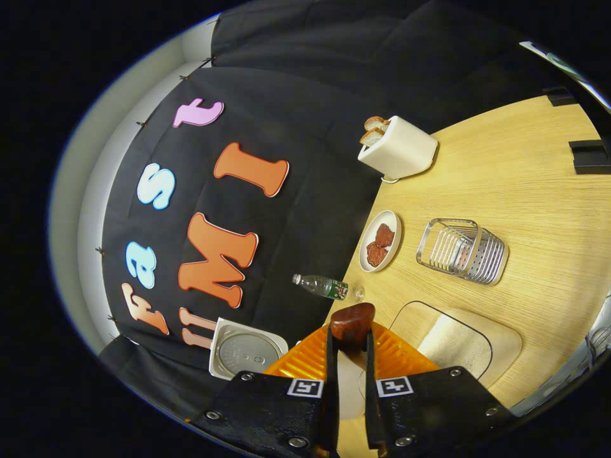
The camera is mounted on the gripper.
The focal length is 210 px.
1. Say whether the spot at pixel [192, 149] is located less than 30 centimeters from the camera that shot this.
No.
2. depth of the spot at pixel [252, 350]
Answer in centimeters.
About 49 centimeters.
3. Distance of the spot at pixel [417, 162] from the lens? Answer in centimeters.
Looks like 42 centimeters.
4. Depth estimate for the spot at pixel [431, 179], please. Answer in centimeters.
The camera is 42 centimeters from the spot at pixel [431, 179].
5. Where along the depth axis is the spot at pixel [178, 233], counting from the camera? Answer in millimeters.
Approximately 743 millimeters.
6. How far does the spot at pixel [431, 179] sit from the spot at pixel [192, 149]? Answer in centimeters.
About 89 centimeters apart.
